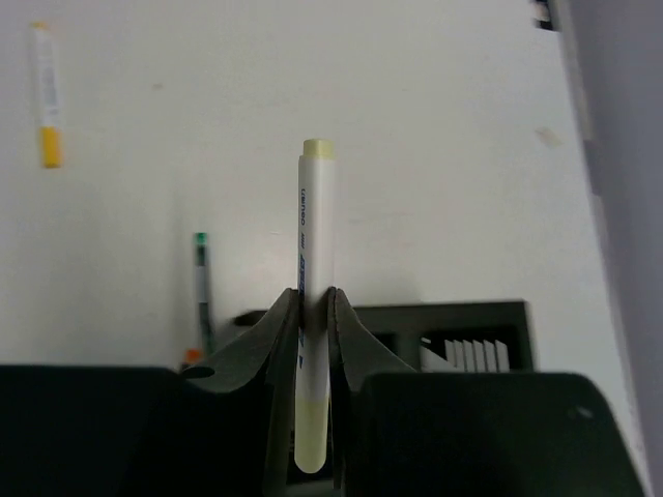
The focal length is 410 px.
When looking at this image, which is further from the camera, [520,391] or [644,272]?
[644,272]

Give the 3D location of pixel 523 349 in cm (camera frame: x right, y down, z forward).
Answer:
(12.8, 6.3, 27.0)

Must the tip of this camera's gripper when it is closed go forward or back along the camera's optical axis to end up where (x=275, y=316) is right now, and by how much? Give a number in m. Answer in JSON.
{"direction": "back", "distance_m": 0.035}

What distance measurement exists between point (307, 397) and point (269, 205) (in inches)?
9.79

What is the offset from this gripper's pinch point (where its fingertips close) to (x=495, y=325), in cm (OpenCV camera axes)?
(11.5, 3.1, 11.9)

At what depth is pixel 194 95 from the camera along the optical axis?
36.6cm

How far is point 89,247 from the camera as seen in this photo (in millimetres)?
318

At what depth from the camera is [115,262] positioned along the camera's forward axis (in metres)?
0.32

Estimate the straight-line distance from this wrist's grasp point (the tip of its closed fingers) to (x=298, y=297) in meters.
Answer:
0.007

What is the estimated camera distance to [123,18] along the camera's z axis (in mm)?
360

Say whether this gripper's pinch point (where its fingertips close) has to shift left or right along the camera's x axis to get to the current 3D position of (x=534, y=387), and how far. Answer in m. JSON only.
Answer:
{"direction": "right", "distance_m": 0.023}

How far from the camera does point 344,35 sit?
0.43 m

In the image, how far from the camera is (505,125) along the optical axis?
1.551ft

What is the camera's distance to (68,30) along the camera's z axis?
0.34 metres

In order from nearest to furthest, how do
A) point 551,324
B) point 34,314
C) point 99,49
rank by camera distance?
point 34,314, point 99,49, point 551,324

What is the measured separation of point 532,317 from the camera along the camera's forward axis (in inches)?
17.17

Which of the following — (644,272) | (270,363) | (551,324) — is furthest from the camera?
(644,272)

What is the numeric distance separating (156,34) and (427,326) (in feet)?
1.14

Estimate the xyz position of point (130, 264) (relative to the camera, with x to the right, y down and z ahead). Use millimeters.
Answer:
(-162, 8, 325)

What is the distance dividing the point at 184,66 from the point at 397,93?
0.21m

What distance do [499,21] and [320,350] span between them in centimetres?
52.9

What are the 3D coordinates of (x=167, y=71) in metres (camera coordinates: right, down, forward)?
(-0.148, -0.165, 0.363)

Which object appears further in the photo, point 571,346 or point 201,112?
point 571,346

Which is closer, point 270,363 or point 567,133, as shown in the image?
point 270,363

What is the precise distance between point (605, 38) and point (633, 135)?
0.448 feet

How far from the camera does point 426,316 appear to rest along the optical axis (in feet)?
0.83

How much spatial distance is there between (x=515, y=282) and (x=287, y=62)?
1.083 feet
